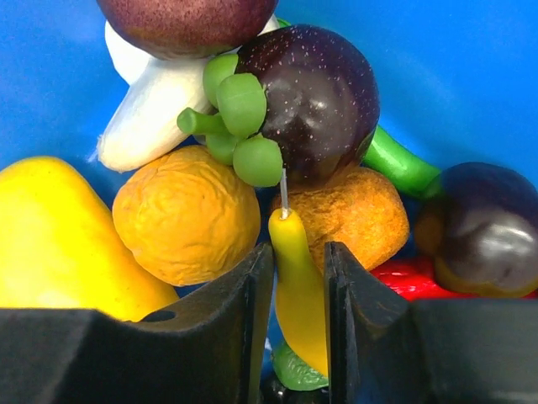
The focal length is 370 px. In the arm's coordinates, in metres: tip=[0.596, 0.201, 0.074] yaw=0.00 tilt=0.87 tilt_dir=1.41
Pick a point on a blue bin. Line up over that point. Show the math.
Blue bin: at (526, 86)
Spot straight below the gripper: (298, 247)
Gap right in the image ≈ 0.075 m
Gap up in the image ≈ 0.059 m
Image right, in the arm's axes = (cos(yaw), sin(yaw)) = (cos(0.00), sin(0.00)) = (1.000, 0.000)
Image up, in the arm's axes = (-sin(yaw), cos(yaw)) = (0.000, 1.000)
Move = gap right × image right + gap up × image up = 0.075 × (1.000, 0.000) + 0.059 × (0.000, 1.000) = (0.075, 0.059) m
Goal = tip + move = (0.596, 0.201) + (0.075, 0.059) = (0.671, 0.260) m
Length of the move = √(0.075² + 0.059²) = 0.095 m
Lined up before moving (within 0.02 m)? 0.095 ≥ 0.02, so no
